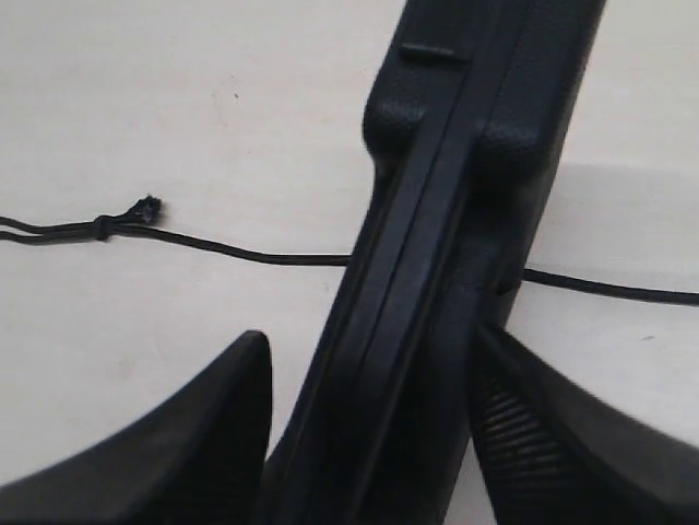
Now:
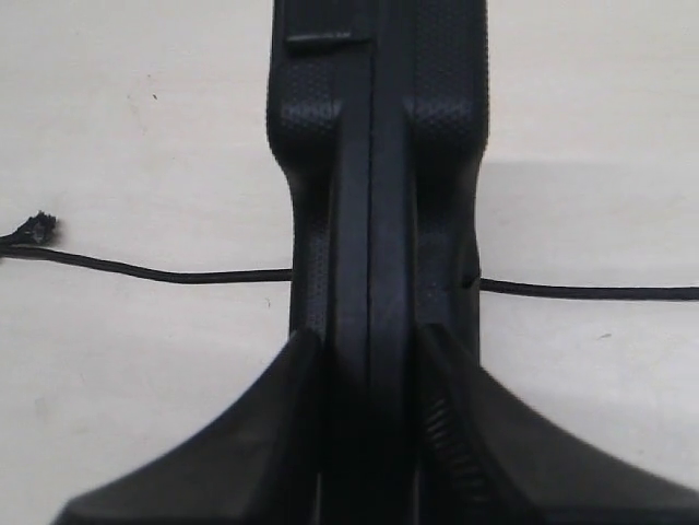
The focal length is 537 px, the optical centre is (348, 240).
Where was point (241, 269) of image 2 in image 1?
[308, 255]
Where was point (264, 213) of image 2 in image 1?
[331, 205]
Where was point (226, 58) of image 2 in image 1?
[306, 64]
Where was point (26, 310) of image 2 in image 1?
[128, 279]
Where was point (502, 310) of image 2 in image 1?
[547, 306]
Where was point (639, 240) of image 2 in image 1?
[690, 246]
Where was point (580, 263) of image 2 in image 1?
[628, 265]
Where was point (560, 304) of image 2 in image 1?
[605, 304]
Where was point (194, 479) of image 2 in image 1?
on the gripper
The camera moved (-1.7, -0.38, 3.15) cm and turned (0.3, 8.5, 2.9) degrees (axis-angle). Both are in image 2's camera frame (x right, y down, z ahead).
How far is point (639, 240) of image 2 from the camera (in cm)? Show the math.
Same point in image 1: (690, 246)
Lens distortion: small
Without the rotation = (690, 246) rotated by (-0.3, -8.5, -2.9) degrees = (587, 234)
Shift in x = 587 - 639 = -52 px
Pixels from centre = 587 - 348 = 239 px
Depth = (focal length * move right - pixels from centre * move ahead) / shift = (537 * (-1.7) - 239 * 3.15) / (-52) = (-912.9 - 752.85) / (-52) = -1665.75 / (-52) = 32.0 cm
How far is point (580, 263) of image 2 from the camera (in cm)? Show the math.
Same point in image 1: (628, 265)
Lens distortion: small
Without the rotation = (628, 265) rotated by (-0.3, -8.5, -2.9) degrees = (534, 255)
Shift in x = 534 - 580 = -46 px
Pixels from centre = 534 - 348 = 186 px
Depth = (focal length * move right - pixels from centre * move ahead) / shift = (537 * (-1.7) - 186 * 3.15) / (-46) = (-912.9 - 585.9) / (-46) = -1498.8 / (-46) = 32.6 cm
